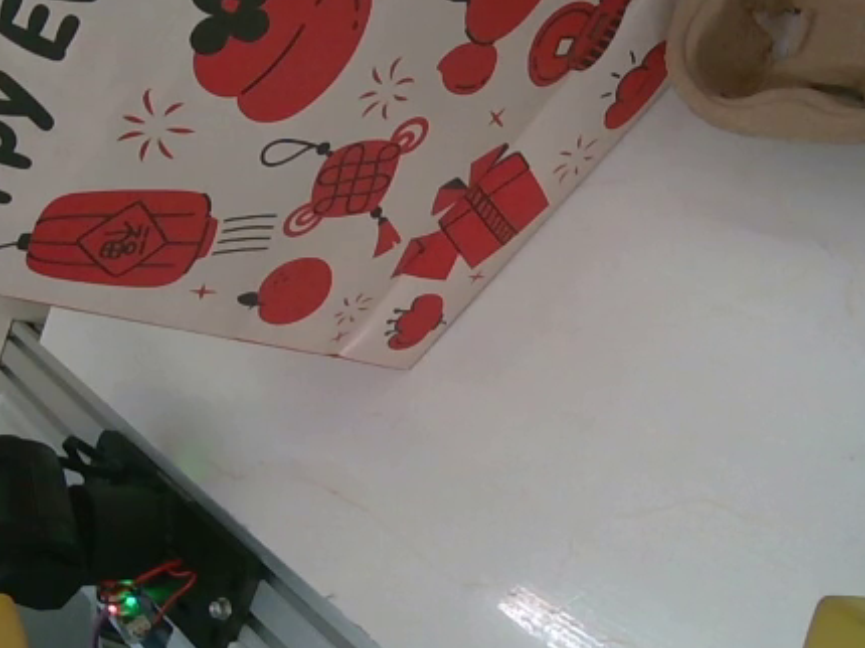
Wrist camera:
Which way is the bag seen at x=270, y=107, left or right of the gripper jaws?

It's left for the bag seen at x=270, y=107.

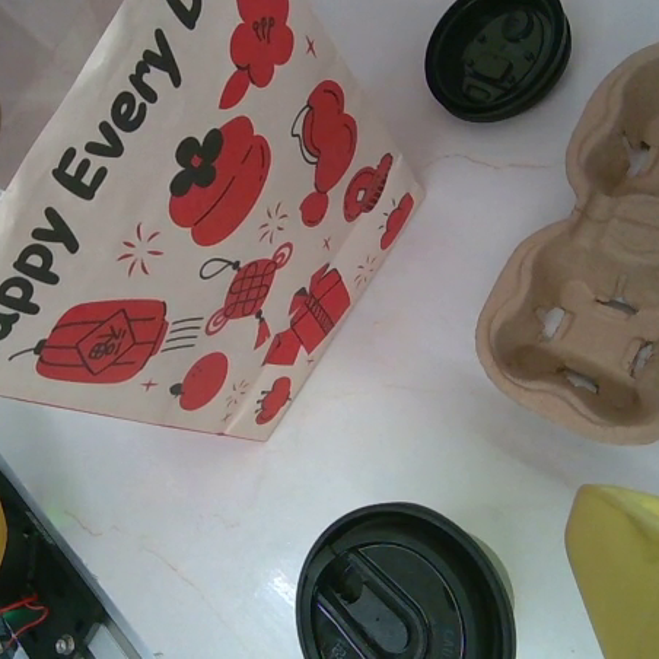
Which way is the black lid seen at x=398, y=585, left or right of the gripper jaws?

It's right for the black lid seen at x=398, y=585.

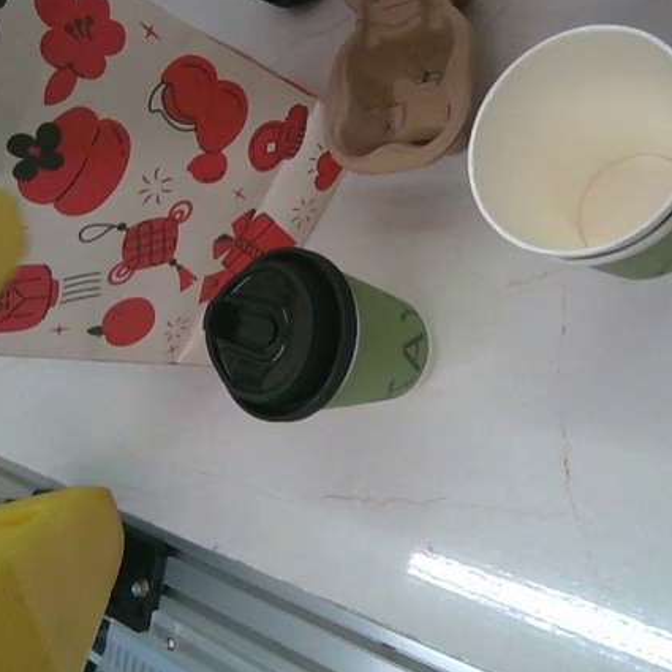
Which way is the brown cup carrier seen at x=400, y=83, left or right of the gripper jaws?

It's left for the brown cup carrier seen at x=400, y=83.

